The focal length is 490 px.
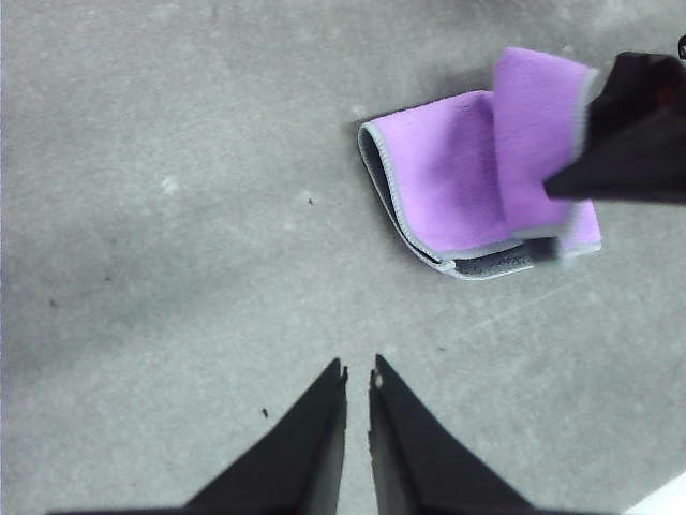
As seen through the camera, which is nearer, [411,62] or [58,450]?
[58,450]

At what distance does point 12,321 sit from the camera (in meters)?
0.248

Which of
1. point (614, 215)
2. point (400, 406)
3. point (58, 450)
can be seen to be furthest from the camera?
point (614, 215)

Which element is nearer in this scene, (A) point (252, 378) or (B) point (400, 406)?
(B) point (400, 406)

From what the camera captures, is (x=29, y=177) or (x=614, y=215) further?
(x=614, y=215)

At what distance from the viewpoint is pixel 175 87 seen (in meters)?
0.290

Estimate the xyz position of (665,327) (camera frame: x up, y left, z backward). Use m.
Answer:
(-0.051, -0.223, -0.354)

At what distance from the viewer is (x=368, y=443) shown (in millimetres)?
285

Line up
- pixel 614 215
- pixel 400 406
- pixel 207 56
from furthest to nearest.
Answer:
1. pixel 614 215
2. pixel 207 56
3. pixel 400 406

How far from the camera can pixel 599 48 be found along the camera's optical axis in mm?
377

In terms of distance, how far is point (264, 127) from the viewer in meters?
0.300

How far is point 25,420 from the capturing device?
24.3cm

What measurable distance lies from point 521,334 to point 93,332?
0.256m

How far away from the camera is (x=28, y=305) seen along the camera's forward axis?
0.251 metres

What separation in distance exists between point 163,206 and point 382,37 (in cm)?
18.3

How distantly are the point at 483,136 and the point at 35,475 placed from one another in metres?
0.313

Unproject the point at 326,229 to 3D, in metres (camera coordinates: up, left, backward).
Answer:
(0.017, 0.019, -0.299)

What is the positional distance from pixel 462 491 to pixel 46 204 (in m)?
0.269

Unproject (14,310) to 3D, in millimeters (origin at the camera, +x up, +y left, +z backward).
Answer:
(-27, 174, -249)

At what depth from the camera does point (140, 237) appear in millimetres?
271

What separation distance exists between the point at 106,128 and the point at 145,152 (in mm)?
24

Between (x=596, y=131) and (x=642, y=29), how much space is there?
0.206 meters

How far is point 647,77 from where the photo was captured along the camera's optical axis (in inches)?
9.77
